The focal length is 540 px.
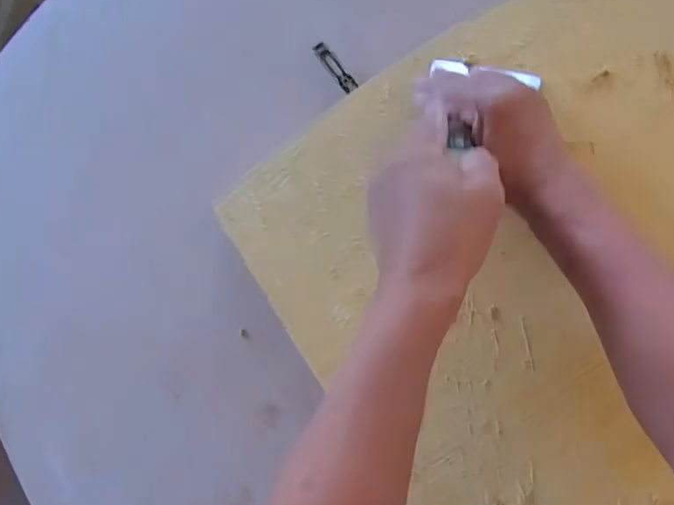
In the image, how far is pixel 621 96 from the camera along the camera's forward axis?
423 mm

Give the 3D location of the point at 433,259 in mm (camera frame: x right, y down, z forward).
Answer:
(53, 4, 296)

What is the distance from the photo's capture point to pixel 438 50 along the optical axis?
480 mm

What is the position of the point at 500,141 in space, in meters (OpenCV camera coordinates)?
(0.113, -0.082, 0.367)

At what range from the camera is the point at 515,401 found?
424 mm

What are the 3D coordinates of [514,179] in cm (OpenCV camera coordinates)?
(12.5, -5.4, 36.7)

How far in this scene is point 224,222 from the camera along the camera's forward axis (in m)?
0.52

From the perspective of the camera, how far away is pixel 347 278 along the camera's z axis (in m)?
0.47

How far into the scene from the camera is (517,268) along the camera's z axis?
1.436 ft

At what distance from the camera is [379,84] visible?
0.49m

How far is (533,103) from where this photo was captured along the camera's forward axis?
1.223 feet

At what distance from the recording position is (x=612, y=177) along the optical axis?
421 mm
